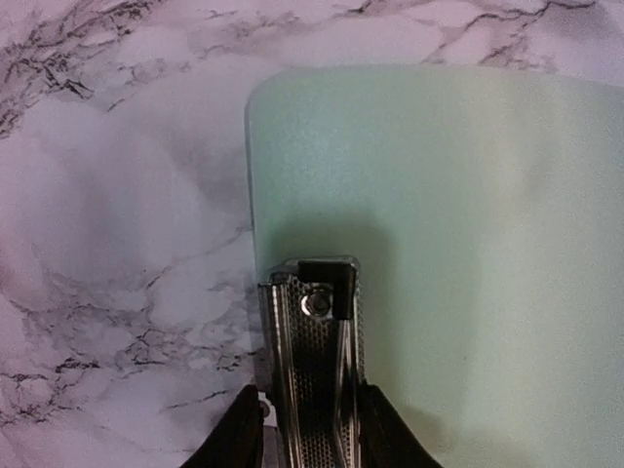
Taking depth into account, what's the distance between the point at x=325, y=288 and the point at x=546, y=321?
=> About 7.9 centimeters.
the depth at the point at x=379, y=386?
=> About 9.6 centimeters.
The point at x=325, y=288 — depth?
=> About 8.9 centimeters.
the depth at the point at x=199, y=350?
=> About 10.2 centimeters.
please estimate depth for the point at x=546, y=321
=> About 9.2 centimeters.
So how far is the point at x=257, y=214 from the point at x=379, y=386?
=> About 6.6 centimeters.
